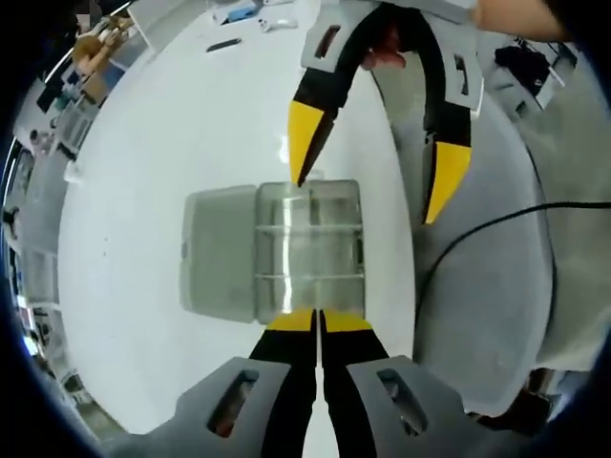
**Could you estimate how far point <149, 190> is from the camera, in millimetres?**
around 286 mm

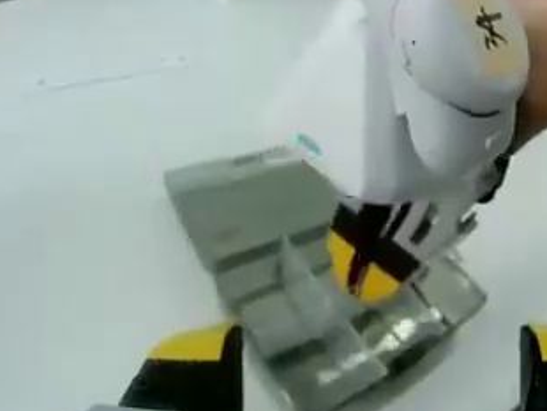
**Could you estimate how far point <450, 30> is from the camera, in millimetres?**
around 62 mm

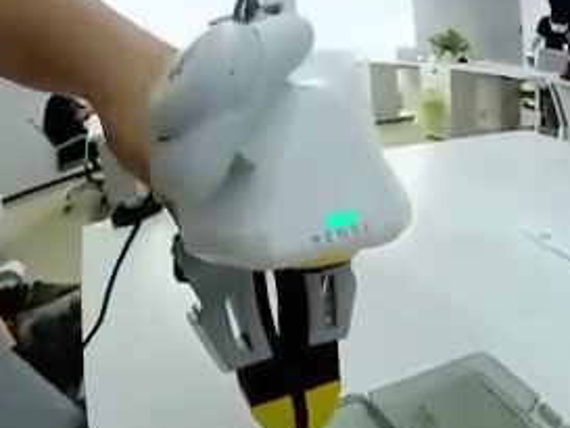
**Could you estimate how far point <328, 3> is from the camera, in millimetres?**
around 4610 mm

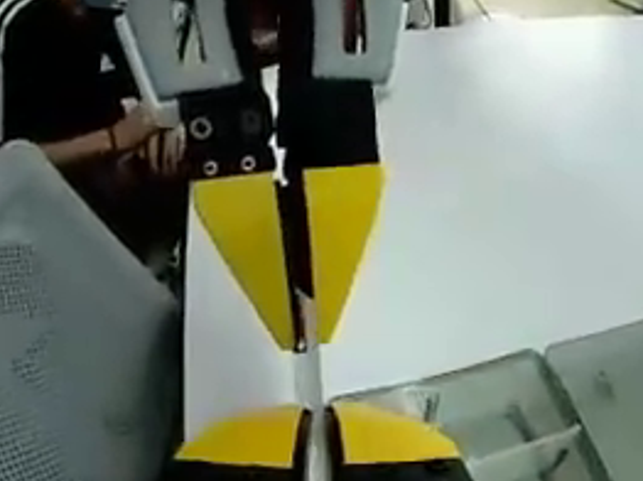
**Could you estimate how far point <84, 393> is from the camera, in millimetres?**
around 269 mm

